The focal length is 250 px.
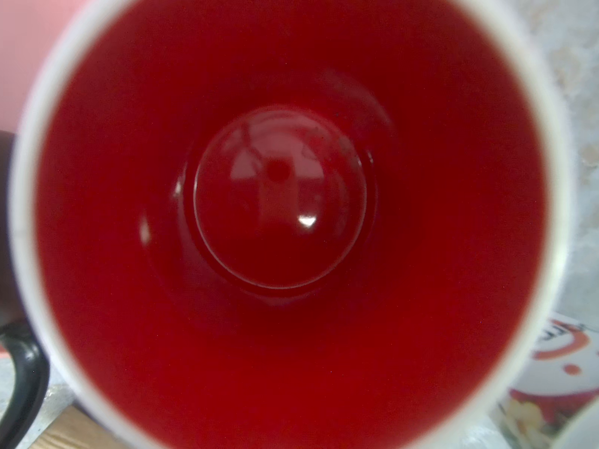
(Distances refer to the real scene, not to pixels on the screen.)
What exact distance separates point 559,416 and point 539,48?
0.128 meters

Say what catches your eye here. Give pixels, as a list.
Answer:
- red-lined mug [281,195]

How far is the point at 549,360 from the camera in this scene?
9.7 centimetres

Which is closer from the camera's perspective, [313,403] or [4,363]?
[313,403]

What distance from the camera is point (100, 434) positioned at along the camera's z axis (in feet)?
0.423

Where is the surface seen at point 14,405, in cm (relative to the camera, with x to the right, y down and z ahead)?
(-12.5, 7.5, 9.7)

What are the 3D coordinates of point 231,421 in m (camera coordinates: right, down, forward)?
(-0.015, 0.040, 0.053)

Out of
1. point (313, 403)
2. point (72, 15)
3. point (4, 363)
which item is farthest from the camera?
point (4, 363)

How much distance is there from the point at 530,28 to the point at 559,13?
0.011 metres

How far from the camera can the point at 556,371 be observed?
93 mm

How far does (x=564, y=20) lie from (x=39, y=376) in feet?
0.879

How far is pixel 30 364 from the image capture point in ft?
0.335

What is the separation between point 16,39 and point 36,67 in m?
0.012

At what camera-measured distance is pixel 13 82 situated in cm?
9.7

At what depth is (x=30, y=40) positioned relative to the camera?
94 mm

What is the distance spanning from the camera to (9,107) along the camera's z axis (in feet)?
0.323

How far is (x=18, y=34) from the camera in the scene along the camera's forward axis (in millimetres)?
93
